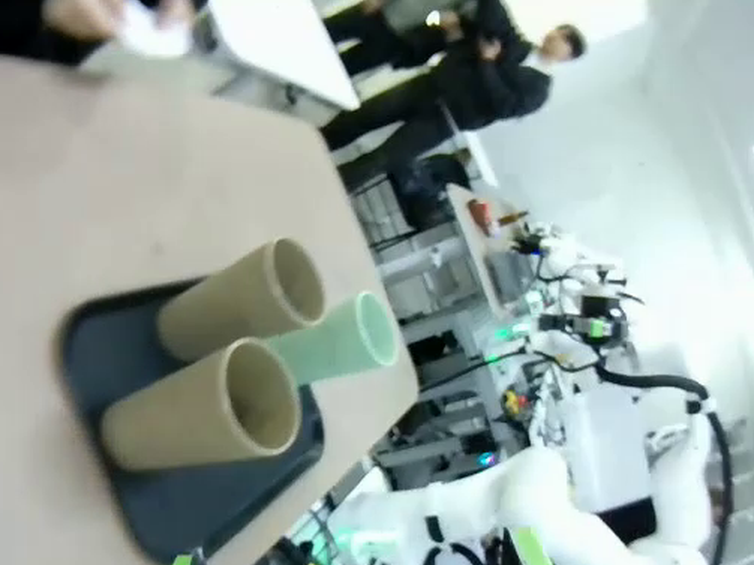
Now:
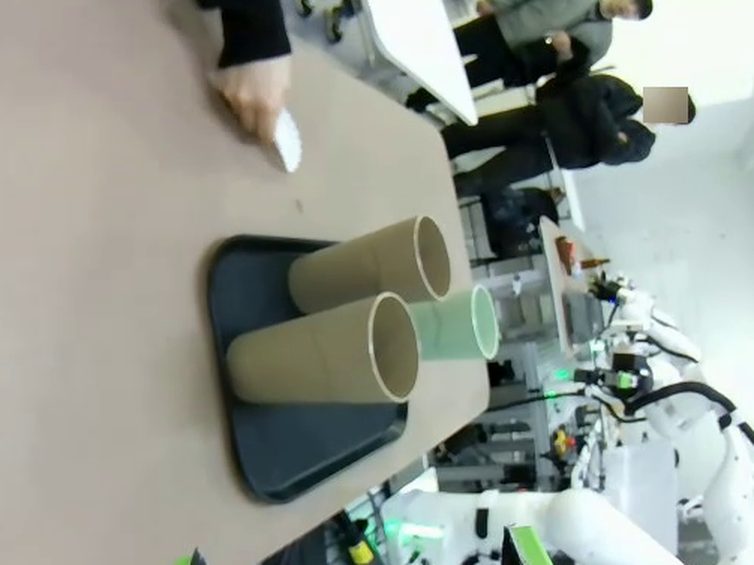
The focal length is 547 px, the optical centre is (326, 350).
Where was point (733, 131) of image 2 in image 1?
[633, 59]
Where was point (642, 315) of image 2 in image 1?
[568, 262]
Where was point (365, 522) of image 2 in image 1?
[310, 543]
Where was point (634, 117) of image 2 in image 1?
[526, 63]
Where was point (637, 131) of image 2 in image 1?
[532, 77]
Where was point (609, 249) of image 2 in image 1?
[529, 198]
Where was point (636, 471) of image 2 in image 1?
[595, 417]
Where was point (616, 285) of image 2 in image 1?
[537, 237]
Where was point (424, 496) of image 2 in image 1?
[372, 500]
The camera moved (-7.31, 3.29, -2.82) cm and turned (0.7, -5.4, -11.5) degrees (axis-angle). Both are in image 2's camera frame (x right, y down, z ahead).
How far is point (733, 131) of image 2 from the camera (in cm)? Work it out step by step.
In image 1: (633, 59)
Lens distortion: too large to triangulate
Depth ≈ 334.5 cm
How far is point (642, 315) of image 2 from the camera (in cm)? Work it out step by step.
In image 1: (568, 262)
Lens distortion: too large to triangulate
Depth ≈ 210.3 cm
